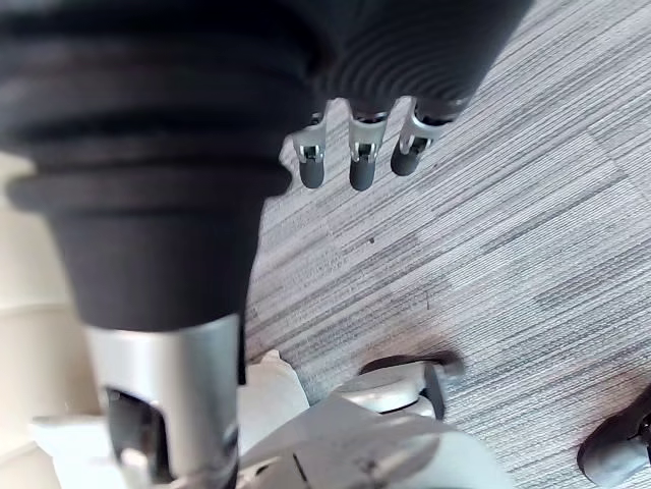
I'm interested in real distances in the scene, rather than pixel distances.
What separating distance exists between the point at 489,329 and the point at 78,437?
1.932ft

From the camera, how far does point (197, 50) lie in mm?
46

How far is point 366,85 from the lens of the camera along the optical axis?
0.239ft

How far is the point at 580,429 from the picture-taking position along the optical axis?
0.45m

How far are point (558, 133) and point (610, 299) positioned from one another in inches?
11.07

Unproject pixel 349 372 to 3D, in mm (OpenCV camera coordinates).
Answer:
(63, 226, 595)

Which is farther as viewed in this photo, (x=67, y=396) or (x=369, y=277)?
(x=369, y=277)

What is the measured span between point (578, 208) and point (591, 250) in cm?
7.0

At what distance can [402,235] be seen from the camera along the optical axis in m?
0.60

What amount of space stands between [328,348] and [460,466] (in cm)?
52.1

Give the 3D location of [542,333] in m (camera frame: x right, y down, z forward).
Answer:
(0.360, 0.125, 0.488)

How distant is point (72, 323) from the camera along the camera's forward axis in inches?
18.23

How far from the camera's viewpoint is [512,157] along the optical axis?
543mm

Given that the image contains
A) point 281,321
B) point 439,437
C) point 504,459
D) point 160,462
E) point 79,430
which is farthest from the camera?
point 281,321

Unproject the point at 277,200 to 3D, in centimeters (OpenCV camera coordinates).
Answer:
(-9.3, -13.0, 72.1)

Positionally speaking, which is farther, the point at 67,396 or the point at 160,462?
the point at 67,396

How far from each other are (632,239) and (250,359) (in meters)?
0.71

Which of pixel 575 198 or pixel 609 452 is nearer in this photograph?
pixel 609 452

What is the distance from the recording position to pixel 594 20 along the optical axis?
52.1 cm

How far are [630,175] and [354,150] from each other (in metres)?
0.57

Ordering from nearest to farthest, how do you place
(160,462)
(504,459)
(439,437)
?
1. (160,462)
2. (439,437)
3. (504,459)

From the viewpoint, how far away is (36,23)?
0.04 m

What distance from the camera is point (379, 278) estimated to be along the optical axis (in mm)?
600
